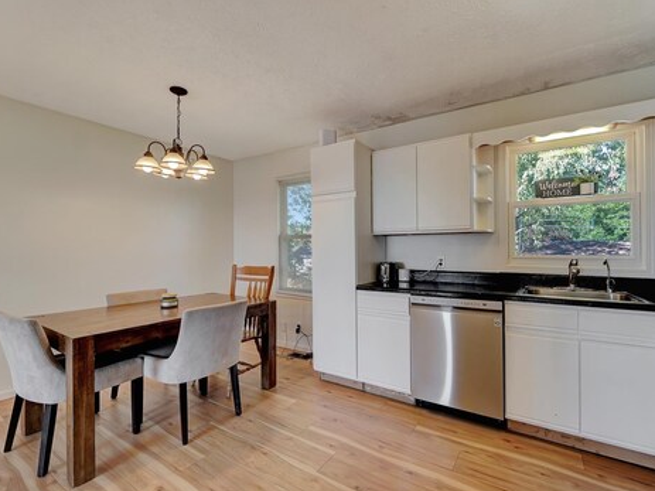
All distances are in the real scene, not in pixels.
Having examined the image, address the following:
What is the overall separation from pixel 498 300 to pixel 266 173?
10.7 ft

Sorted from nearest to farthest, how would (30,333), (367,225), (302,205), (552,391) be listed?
(30,333), (552,391), (367,225), (302,205)

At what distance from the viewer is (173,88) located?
2645mm

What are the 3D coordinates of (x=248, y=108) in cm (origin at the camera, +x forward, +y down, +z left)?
(304, -124, 73)

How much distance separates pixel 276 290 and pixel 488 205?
2.72 m

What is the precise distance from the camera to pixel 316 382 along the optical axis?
3034 mm

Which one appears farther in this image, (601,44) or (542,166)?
(542,166)

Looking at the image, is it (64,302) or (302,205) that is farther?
(302,205)

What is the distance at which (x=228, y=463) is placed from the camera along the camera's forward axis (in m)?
1.83

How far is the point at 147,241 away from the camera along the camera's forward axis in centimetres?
372

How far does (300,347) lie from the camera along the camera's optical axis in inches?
157

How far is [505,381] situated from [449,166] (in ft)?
5.61

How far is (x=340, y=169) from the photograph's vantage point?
119 inches

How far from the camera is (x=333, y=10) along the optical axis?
6.09 feet

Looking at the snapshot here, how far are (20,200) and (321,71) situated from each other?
9.18 ft

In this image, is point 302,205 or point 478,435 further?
point 302,205

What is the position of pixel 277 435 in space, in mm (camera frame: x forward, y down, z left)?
(2129, 1317, 342)

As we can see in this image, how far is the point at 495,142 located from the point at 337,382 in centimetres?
251

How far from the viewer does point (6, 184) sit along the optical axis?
274 cm

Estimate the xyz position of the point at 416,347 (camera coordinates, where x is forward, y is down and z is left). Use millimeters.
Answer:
(2518, 824, -708)

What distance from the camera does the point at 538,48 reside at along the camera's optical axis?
218 cm

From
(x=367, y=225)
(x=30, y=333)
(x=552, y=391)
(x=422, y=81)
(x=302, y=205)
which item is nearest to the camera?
(x=30, y=333)

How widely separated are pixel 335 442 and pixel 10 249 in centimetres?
312
